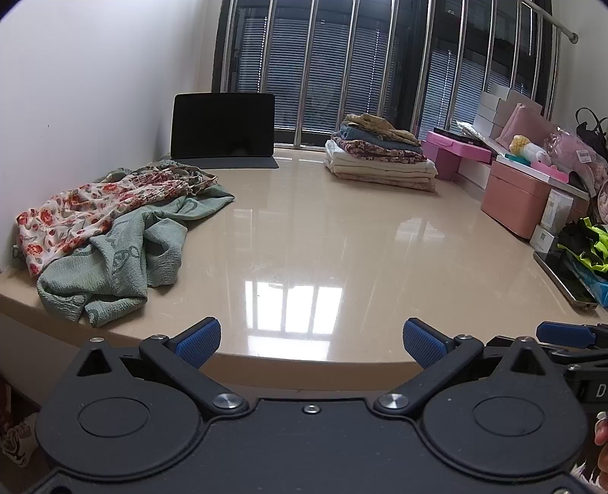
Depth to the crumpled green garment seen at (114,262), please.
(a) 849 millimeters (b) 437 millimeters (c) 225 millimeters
(c)
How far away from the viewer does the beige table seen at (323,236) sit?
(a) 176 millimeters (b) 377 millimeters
(b)
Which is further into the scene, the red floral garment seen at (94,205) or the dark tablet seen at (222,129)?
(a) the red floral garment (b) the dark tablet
(b)
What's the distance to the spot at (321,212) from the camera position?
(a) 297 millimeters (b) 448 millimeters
(b)
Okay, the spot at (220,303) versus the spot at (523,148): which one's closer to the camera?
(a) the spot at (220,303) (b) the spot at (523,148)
(a)
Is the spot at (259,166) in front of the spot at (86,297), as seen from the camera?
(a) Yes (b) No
(b)
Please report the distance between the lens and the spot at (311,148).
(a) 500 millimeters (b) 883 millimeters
(b)
